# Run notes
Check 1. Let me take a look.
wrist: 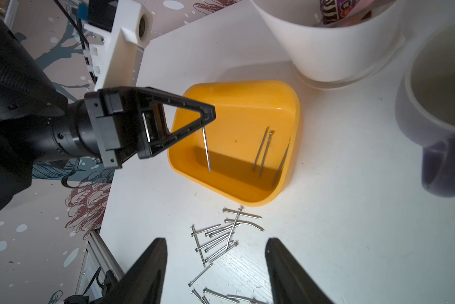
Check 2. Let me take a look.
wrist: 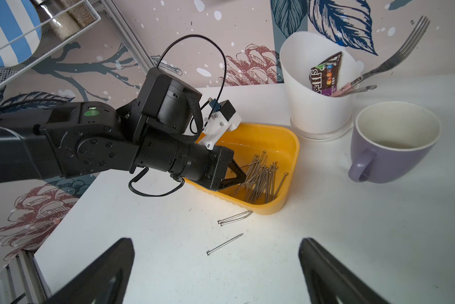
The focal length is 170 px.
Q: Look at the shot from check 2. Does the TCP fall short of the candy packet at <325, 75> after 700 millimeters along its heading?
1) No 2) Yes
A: 1)
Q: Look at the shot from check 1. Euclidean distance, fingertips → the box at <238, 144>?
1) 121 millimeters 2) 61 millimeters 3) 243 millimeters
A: 3)
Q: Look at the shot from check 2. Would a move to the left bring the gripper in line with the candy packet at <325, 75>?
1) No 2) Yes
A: 1)
